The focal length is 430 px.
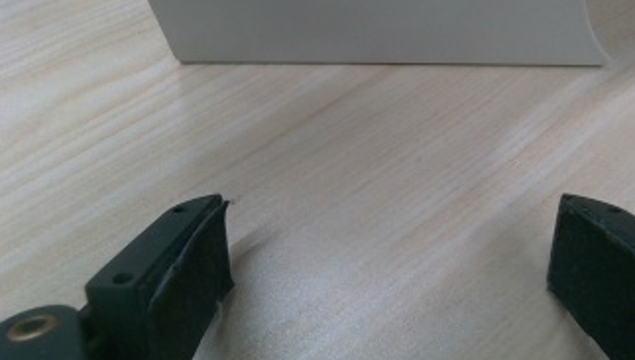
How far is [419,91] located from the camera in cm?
13.3

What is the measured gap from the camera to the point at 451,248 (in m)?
0.11

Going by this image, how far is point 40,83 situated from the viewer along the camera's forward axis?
0.469 ft

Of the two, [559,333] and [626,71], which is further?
[626,71]

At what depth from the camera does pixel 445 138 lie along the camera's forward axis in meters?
0.12

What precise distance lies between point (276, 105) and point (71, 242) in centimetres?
6.7

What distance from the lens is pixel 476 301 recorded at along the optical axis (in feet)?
0.33

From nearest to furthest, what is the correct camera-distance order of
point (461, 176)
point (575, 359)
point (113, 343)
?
point (113, 343), point (575, 359), point (461, 176)

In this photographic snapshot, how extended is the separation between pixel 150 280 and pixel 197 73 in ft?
0.30

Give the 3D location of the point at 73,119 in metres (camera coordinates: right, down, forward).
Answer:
(-0.074, -0.018, 0.135)

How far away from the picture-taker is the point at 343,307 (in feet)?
0.33

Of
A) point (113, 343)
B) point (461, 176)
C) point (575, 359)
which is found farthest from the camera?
point (461, 176)

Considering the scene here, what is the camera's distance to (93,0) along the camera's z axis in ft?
0.54

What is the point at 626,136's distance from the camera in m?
0.12

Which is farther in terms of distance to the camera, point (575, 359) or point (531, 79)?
point (531, 79)

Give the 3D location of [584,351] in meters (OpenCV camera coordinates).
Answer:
(0.061, 0.039, 0.092)

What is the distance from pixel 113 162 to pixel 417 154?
0.286 feet

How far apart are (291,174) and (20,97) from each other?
0.09 meters

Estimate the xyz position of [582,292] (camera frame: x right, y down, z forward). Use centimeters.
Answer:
(5.0, 2.1, 7.7)

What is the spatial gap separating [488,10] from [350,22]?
0.130 feet

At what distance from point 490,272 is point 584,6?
7.8cm

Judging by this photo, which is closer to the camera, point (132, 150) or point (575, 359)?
point (575, 359)

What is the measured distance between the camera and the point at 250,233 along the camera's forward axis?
0.368 feet
